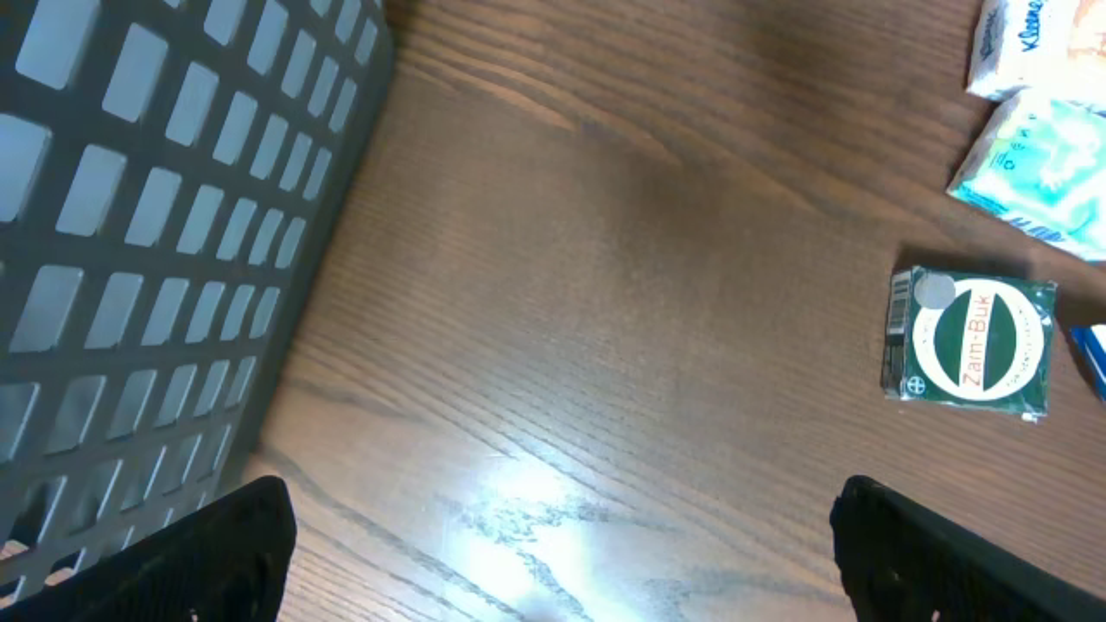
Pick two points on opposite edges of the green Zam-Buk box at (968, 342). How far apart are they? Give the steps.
Actual size ≈ 6.0 cm
Opposite edges: (962, 406), (976, 275)
Size in pixels = √((976 - 962)² + (406 - 275)²) = 132 px
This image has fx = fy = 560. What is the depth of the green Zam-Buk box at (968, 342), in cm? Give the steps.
Depth = focal length × actual size / size in pixels = 560 × 6.0 / 132 = 25.5 cm
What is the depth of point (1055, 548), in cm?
26.8
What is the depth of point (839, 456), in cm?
28.3
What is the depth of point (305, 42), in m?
0.225
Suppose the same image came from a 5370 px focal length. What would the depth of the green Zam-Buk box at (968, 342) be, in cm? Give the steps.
Depth = focal length × actual size / size in pixels = 5370 × 6.0 / 132 = 244.1 cm
